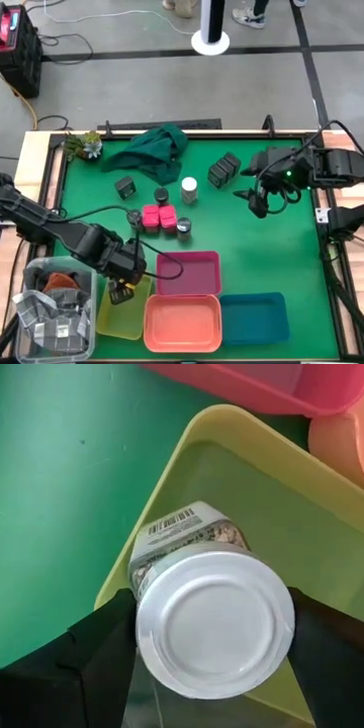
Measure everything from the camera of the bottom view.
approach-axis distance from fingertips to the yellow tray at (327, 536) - 13 centimetres
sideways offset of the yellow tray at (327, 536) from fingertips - right by 10 centimetres
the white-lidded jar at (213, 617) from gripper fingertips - 2 centimetres
